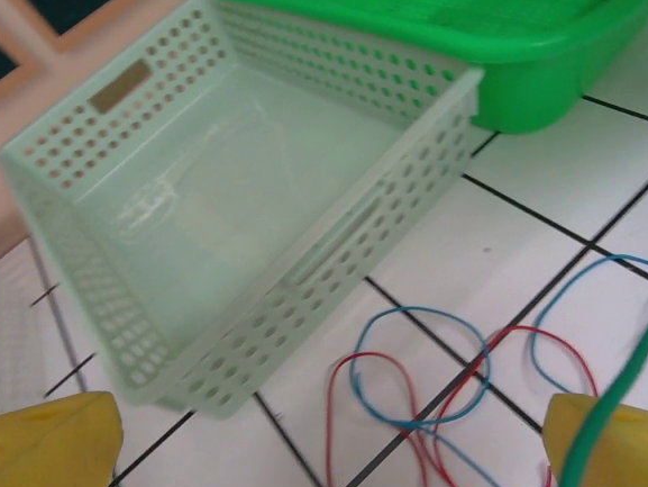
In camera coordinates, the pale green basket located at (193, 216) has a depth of 37.6 centimetres.
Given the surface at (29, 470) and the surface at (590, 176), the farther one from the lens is the surface at (590, 176).
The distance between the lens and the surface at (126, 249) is 38.2 centimetres.
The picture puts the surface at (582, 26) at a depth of 21.0 centimetres.
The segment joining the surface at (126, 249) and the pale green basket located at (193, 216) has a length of 6.6 centimetres.
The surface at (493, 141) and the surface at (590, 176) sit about 6.8 centimetres from each other.
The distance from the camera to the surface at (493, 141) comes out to 31.3 centimetres.
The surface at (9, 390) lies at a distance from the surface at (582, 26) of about 37.8 centimetres.
